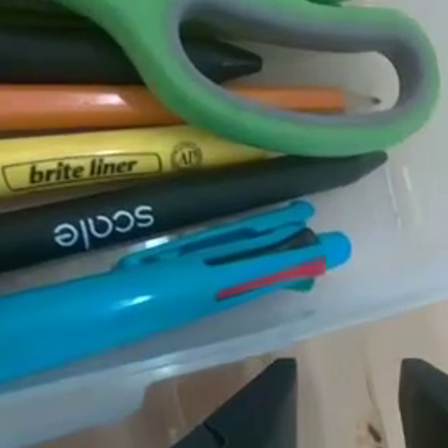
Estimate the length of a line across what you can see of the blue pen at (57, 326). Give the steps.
Physical size ≈ 1.4 cm
Edges: (45, 285), (68, 361)
Size in the image = √((68 - 45)² + (361 - 285)²) = 79 px
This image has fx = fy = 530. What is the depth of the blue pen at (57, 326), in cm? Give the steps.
Depth = focal length · physical size / size in the image = 530 · 1.4 / 79 = 9.4 cm
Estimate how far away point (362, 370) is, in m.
0.14
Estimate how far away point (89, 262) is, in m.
0.10
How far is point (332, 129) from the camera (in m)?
0.11
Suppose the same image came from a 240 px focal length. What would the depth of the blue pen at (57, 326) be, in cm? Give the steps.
Depth = focal length · physical size / size in the image = 240 · 1.4 / 79 = 4.3 cm
